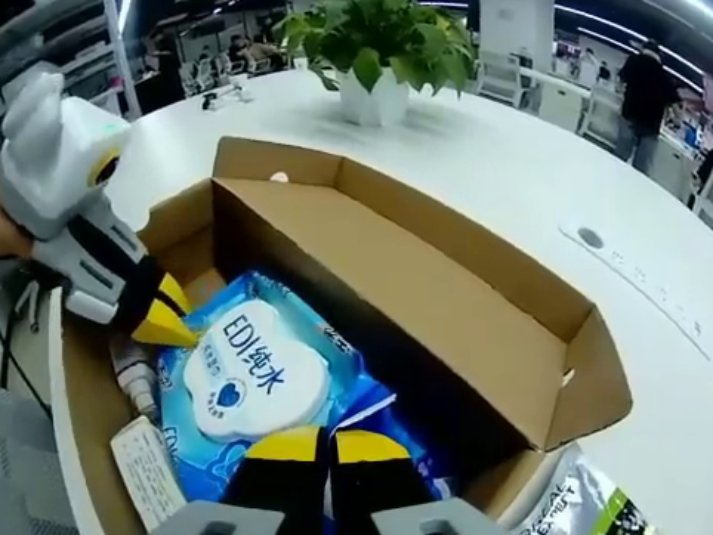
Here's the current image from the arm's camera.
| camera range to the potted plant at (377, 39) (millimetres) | 424 |
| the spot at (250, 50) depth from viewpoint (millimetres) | 4525 |
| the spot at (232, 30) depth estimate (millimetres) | 4311 |
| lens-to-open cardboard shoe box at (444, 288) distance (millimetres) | 198 |
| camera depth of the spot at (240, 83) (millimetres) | 959 |
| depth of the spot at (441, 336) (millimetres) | 135 |
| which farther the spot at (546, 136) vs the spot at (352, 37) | spot at (546, 136) |
